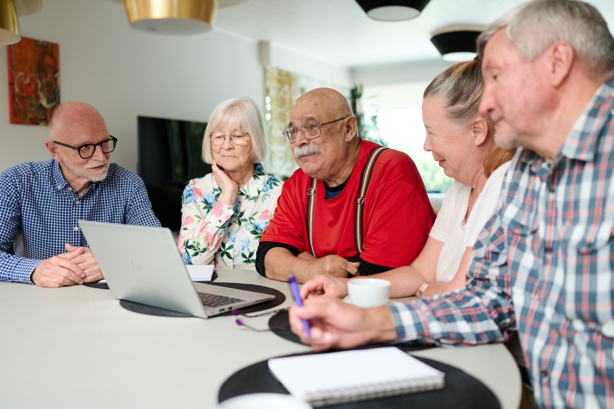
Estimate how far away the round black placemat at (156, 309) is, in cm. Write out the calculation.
Edges: (119, 301), (190, 317)
True span ≈ 18.5 cm
Span in the image = √((190 − 119)² + (317 − 301)²) = 73 px
Focal length ≈ 490 px
Depth = focal length × true span / span in the image = 490 × 18.5 / 73 = 124.2 cm
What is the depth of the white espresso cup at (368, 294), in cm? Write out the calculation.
Edges: (347, 291), (389, 291)
True span ≈ 9.1 cm
Span in the image = 389 − 347 = 42 px
Depth = focal length × true span / span in the image = 490 × 9.1 / 42 = 106.2 cm
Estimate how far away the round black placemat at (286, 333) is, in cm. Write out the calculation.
Edges: (273, 315), (420, 349)
True span ≈ 32.5 cm
Span in the image = √((420 − 273)² + (349 − 315)²) = 151 px
Depth = focal length × true span / span in the image = 490 × 32.5 / 151 = 105.5 cm
